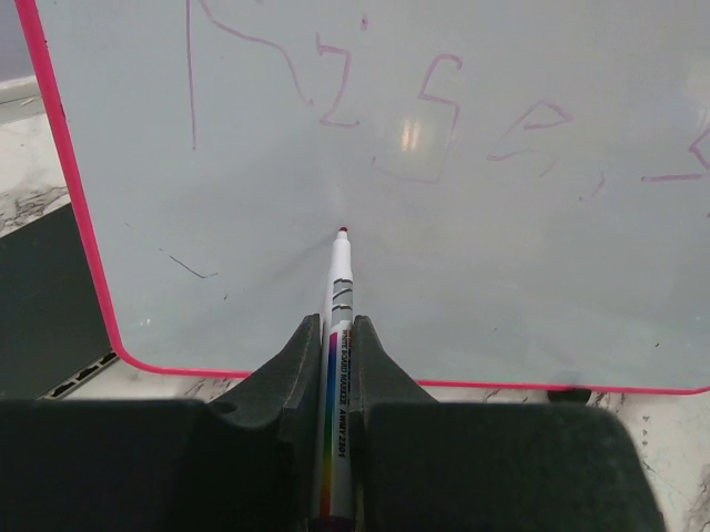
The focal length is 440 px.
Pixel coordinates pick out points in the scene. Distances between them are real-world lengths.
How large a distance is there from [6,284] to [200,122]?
199mm

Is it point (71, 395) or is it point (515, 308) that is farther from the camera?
point (71, 395)

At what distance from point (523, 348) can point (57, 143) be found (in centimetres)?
25.1

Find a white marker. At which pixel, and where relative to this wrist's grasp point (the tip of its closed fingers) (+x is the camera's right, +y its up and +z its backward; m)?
(341,277), offset (0.000, 0.017, -0.014)

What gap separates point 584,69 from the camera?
0.485ft

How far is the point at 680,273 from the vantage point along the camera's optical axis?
0.762 ft

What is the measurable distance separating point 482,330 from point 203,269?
15.2cm

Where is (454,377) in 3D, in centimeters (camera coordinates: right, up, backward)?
(6.1, -6.7, -27.6)

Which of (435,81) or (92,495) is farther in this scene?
(435,81)

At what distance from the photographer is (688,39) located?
145 millimetres

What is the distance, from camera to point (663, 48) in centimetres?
14.6

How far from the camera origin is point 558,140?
0.545 feet

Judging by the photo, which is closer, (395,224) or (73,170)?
(73,170)

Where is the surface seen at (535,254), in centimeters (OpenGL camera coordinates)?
(8.5, 0.8, -20.8)

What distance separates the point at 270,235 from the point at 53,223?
0.606ft

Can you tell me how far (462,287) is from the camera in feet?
0.72

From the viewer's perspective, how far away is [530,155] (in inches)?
6.68

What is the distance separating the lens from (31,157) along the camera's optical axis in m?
0.32
